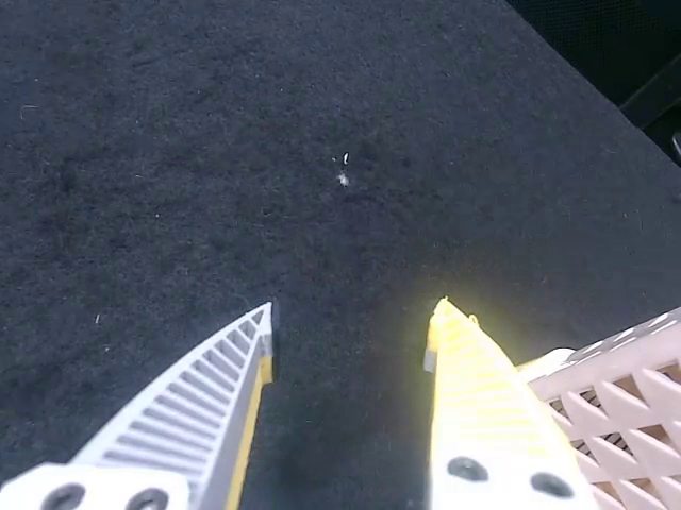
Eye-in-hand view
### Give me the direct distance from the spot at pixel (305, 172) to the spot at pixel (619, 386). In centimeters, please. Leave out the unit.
15.5

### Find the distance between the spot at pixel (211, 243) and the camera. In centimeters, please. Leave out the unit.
20.0

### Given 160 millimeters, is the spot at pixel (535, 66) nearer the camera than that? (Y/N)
N

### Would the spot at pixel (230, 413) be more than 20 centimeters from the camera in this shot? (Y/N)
N

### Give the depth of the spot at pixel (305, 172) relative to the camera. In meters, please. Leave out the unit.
0.236

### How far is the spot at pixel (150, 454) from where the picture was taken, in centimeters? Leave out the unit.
8.2

